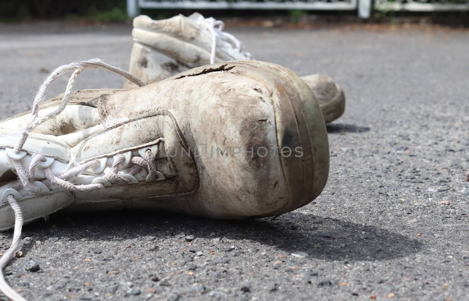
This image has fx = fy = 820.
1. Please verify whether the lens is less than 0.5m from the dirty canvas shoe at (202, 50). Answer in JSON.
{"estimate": false}
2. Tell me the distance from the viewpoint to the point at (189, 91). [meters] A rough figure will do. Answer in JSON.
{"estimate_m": 0.68}
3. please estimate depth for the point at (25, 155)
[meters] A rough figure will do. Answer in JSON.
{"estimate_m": 0.68}
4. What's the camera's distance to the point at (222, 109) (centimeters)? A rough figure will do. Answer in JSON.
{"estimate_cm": 65}
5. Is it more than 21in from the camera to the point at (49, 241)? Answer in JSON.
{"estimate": true}
